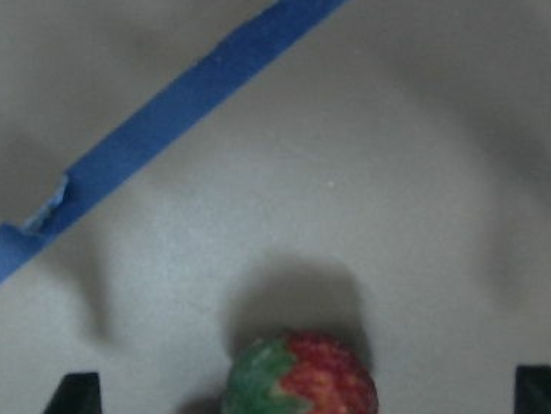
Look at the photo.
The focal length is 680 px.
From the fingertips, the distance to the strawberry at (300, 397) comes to 2.5cm.
